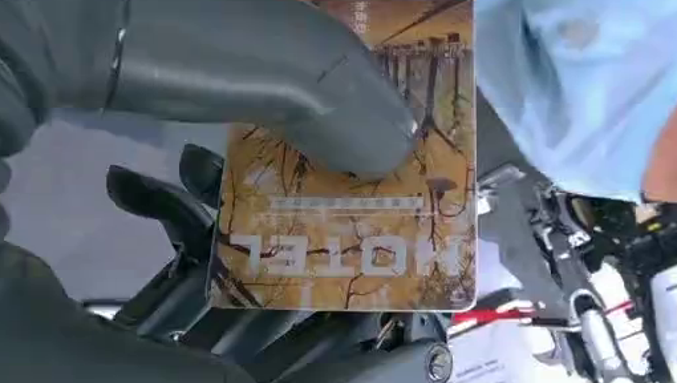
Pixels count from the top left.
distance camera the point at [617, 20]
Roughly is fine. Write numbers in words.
Fifty-nine centimetres
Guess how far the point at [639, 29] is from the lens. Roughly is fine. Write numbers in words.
Fifty-eight centimetres
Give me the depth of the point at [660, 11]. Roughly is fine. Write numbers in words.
Fifty-seven centimetres
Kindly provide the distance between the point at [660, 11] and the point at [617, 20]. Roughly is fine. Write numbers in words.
Four centimetres
